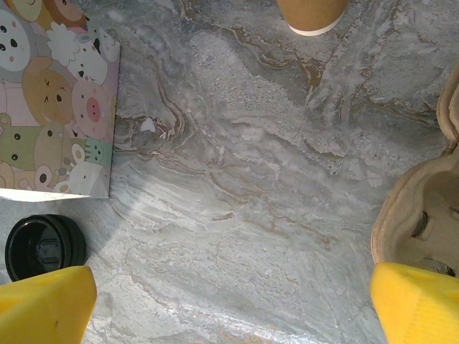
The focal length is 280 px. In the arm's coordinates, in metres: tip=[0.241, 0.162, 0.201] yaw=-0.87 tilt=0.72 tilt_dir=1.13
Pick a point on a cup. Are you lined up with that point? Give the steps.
Cup: at (308, 17)
Going straight down, the gripper lands at: (301, 246)
Gap right in the picture ≈ 0.026 m
Gap up in the picture ≈ 0.208 m
Picture right, in the arm's axes = (cos(yaw), sin(yaw)) = (cos(-0.87), sin(-0.87)) = (0.645, -0.764)
Picture up, in the arm's axes = (-sin(yaw), cos(yaw)) = (0.764, 0.645)
Move = gap right · picture right + gap up · picture up = 0.026 · (0.645, -0.764) + 0.208 · (0.764, 0.645) = (0.176, 0.114) m
Goal = tip + move = (0.241, 0.162) + (0.176, 0.114) = (0.417, 0.276) m
Distance to move = √(0.176² + 0.114²) = 0.210 m
Lined up (within 0.02 m)? 0.210 ≥ 0.02, so no
